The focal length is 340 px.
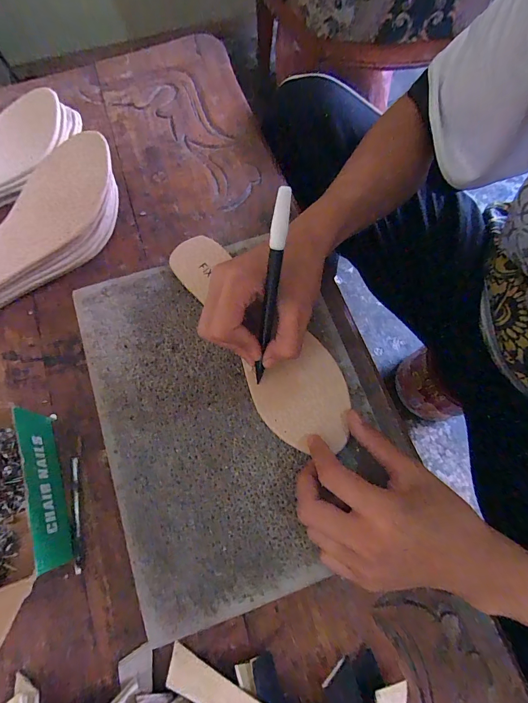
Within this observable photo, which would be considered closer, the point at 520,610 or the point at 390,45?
the point at 520,610

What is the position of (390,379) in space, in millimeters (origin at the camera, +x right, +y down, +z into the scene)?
(269, 61, 725)

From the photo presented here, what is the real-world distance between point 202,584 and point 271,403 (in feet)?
0.462

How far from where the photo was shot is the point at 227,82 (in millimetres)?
432

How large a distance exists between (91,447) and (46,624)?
127mm

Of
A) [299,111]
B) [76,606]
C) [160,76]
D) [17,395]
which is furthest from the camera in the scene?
[160,76]

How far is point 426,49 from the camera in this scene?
2.046ft

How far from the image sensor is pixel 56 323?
33.0 centimetres

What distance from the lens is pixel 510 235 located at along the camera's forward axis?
0.337m

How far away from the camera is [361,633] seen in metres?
0.249

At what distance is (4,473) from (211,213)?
305mm

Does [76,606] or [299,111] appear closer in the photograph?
[76,606]

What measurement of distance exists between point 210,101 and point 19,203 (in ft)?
0.855

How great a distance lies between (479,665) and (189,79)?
657 mm

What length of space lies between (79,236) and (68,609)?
311 millimetres

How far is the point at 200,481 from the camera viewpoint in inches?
10.54

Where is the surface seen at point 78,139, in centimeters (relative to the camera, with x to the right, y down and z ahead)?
(-17.5, -20.0, 32.0)

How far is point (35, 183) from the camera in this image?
0.320 metres

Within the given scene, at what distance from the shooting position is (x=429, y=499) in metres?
0.222

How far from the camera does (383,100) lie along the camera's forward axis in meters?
0.950

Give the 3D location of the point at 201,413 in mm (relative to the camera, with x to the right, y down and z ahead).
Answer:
(-53, 53, 285)

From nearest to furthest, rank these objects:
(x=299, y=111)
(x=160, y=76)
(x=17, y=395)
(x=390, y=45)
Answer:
(x=17, y=395)
(x=299, y=111)
(x=160, y=76)
(x=390, y=45)

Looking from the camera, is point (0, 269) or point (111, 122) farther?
point (111, 122)
